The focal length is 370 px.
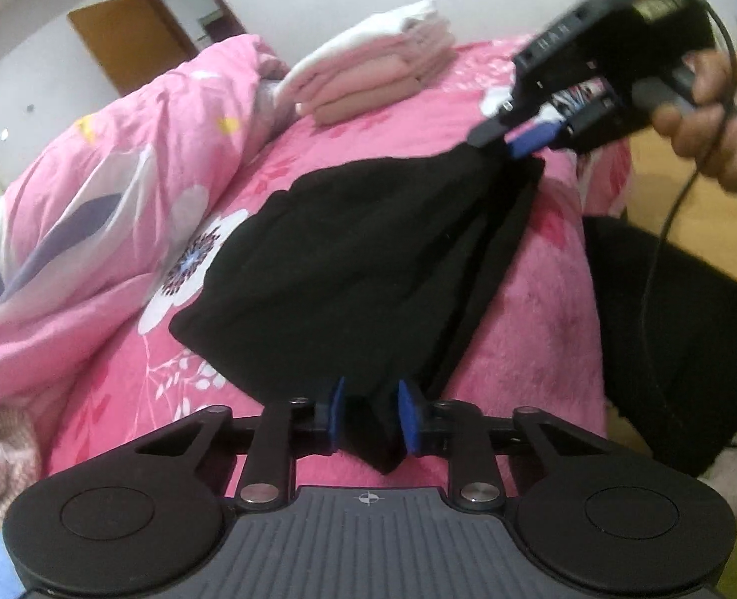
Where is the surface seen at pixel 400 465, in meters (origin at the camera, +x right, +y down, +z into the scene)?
(0.013, 0.068, 0.140)

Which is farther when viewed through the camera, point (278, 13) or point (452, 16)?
point (278, 13)

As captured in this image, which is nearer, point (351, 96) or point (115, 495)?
point (115, 495)

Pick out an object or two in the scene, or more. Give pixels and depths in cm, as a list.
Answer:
- wooden door (125, 40): 142.6 cm
- black garment (349, 269): 22.2 cm
- crumpled pink quilt (95, 194): 39.6 cm
- pink floral bed cover (543, 319): 18.7 cm

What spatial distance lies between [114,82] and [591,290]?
2383 millimetres

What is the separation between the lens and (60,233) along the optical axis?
356 mm

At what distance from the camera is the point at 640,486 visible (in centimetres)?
5.0

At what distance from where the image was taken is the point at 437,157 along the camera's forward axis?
27.4 centimetres

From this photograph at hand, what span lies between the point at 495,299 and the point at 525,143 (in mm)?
117

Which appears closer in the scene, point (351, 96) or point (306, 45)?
point (351, 96)

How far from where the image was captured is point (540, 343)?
182 millimetres

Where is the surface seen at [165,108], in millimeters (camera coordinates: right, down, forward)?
(-354, -331, 508)

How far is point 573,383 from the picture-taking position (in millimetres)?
187

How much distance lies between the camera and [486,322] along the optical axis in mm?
183

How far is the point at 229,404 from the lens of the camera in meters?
0.216

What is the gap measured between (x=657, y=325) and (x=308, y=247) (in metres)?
0.277

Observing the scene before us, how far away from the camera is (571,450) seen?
0.073 metres

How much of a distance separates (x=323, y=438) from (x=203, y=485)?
1.55 inches
